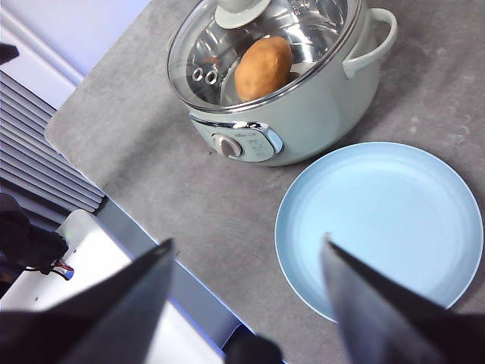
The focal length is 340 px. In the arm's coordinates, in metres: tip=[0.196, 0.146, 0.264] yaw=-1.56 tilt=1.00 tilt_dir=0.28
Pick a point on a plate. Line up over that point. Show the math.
Plate: at (380, 228)
Where the gripper would land: (346, 343)
Offset right in the image ~ 0.053 m
Offset up in the image ~ 0.108 m
Image right, in the arm's axes = (cos(yaw), sin(yaw)) = (cos(-1.56), sin(-1.56)) = (0.011, -1.000)
Image up, in the arm's axes = (-sin(yaw), cos(yaw)) = (1.000, 0.011)
Move = offset right * image right + offset up * image up = 0.053 * (0.011, -1.000) + 0.108 * (1.000, 0.011) = (0.109, -0.052) m
New position = tip + move = (0.196, 0.146) + (0.109, -0.052) = (0.305, 0.094) m
Length of the move = sqrt(0.109**2 + (-0.052)**2) = 0.121 m
Already lined up (within 0.02 m)? 0.121 >= 0.02, so no
